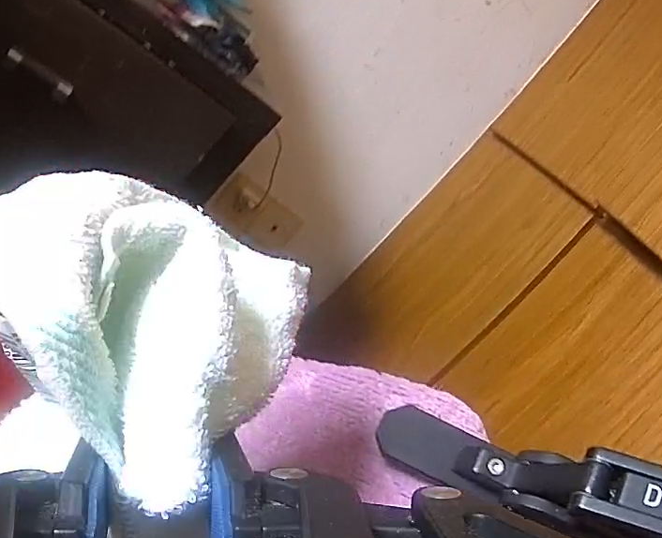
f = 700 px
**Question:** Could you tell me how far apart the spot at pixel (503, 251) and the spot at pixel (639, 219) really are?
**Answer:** Approximately 10.2 inches

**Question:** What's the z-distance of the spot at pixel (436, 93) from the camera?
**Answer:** Approximately 51.6 inches

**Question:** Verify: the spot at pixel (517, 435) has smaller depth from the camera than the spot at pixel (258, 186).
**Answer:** Yes

